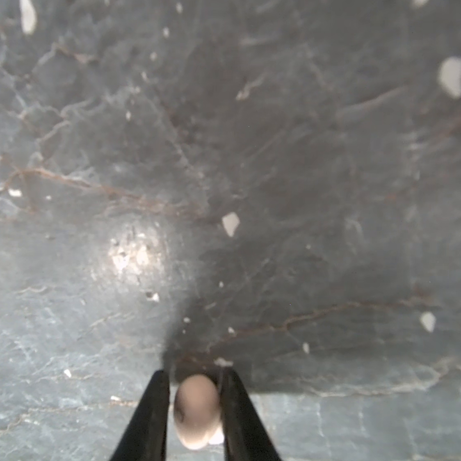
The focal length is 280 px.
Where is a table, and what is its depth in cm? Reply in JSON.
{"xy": [75, 151], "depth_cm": 6.9}
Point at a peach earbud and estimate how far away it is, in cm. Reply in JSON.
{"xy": [196, 414], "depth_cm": 9.1}
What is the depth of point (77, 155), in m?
0.07
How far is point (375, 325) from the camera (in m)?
0.08
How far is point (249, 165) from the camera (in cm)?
6.4
